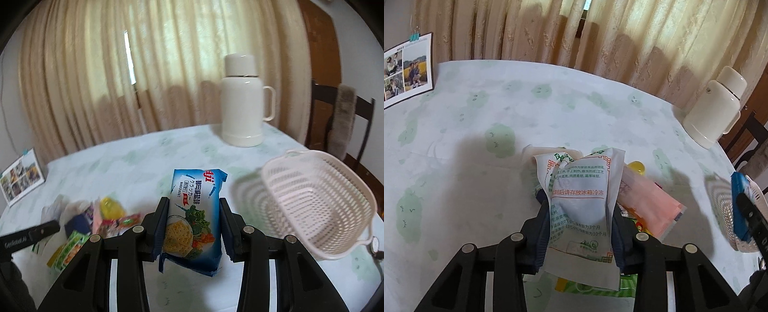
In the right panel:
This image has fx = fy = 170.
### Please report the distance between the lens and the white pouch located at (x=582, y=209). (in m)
0.10 meters

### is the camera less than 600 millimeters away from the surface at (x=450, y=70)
yes

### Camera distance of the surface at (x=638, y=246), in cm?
7 centimeters

